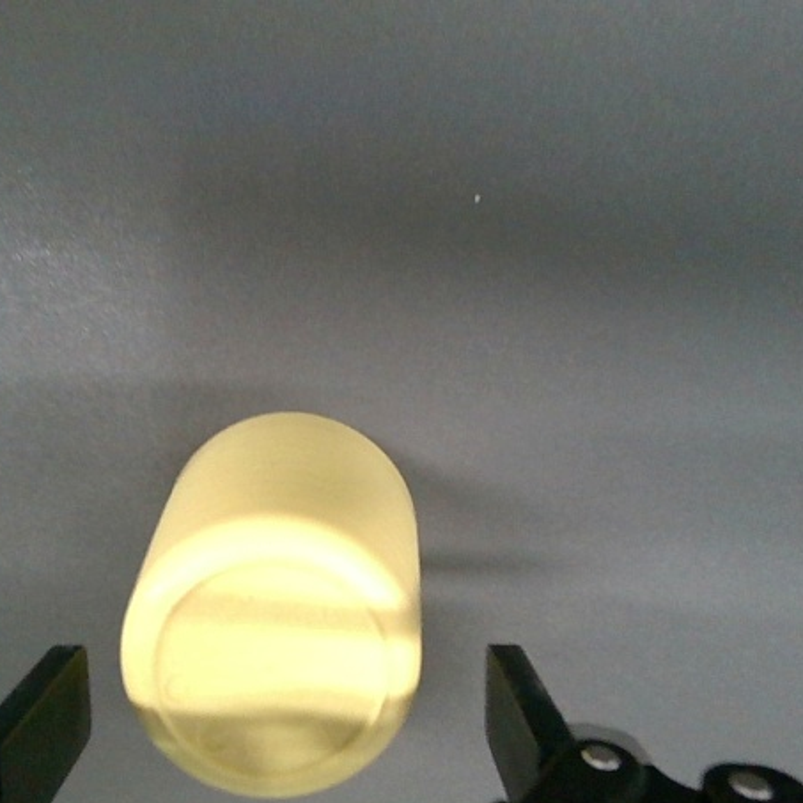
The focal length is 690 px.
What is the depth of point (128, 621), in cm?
13.1
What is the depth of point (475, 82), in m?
0.20
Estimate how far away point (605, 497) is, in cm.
21.2
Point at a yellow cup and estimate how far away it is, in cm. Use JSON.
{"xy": [272, 630], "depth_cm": 12.6}
